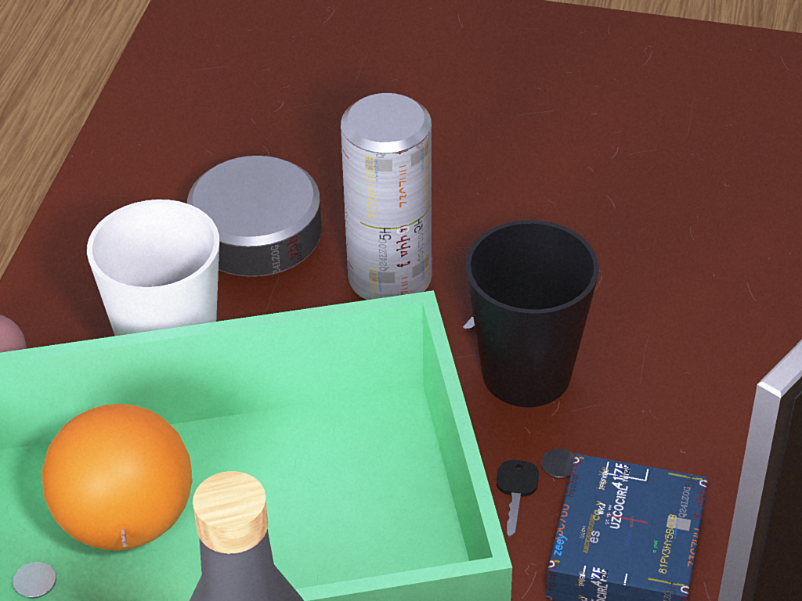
The z-distance from the camera to the surface at (x=15, y=545) is 104.9 centimeters.
The z-distance from the camera to the coin located at (x=34, y=580) is 103.0 centimeters.
The z-distance from the camera to the can located at (x=388, y=196) is 110.9 centimeters.
The z-distance from the camera to the surface at (x=153, y=282) is 113.5 centimeters.
The z-distance from the camera to the box located at (x=626, y=533) is 101.9 centimeters.
The z-distance from the camera to the surface at (x=641, y=438) is 110.2 centimeters.
